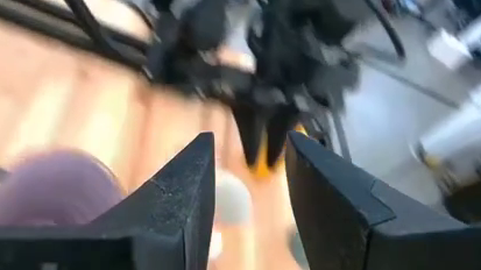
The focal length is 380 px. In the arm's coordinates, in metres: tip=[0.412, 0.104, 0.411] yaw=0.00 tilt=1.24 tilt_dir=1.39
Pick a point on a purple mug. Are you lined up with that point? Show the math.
Purple mug: at (58, 190)
Spot straight below the gripper: below the image
Offset right in the image ≈ -0.042 m
Offset up in the image ≈ 0.075 m
Image right, in the arm's axes = (cos(yaw), sin(yaw)) = (cos(0.00), sin(0.00)) = (1.000, 0.000)
Image up, in the arm's axes = (-sin(yaw), cos(yaw)) = (0.000, 1.000)
Move = offset right × image right + offset up × image up = -0.042 × (1.000, 0.000) + 0.075 × (0.000, 1.000) = (-0.042, 0.075) m
Target = tip + move = (0.412, 0.104) + (-0.042, 0.075) = (0.370, 0.179) m
Length of the move = √((-0.042)² + 0.075²) = 0.086 m
Lined up (within 0.02 m)? 0.086 ≥ 0.02, so no
